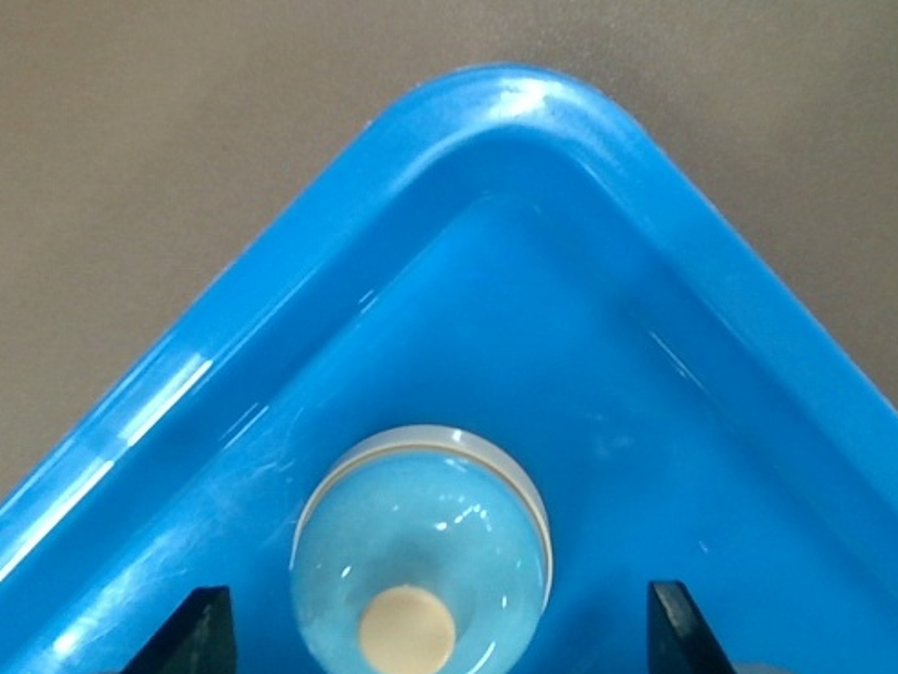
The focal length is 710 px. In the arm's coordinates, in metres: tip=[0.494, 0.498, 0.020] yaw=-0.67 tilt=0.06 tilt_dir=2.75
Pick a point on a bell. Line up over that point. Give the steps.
Bell: pixel (423, 565)
Going straight down, the gripper lands at: (440, 596)
Gap right in the picture ≈ -0.002 m
Gap up in the picture ≈ 0.014 m
Picture right, in the arm's axes = (cos(yaw), sin(yaw)) = (cos(-0.67), sin(-0.67)) = (0.784, -0.621)
Picture up, in the arm's axes = (-sin(yaw), cos(yaw)) = (0.621, 0.784)
Move = gap right × picture right + gap up × picture up = -0.002 × (0.784, -0.621) + 0.014 × (0.621, 0.784) = (0.007, 0.012) m
Goal = tip + move = (0.494, 0.498) + (0.007, 0.012) = (0.501, 0.510) m
Distance to move = √(0.007² + 0.012²) = 0.014 m
Lined up to begin with (within 0.02 m)? 0.014 < 0.02, so yes
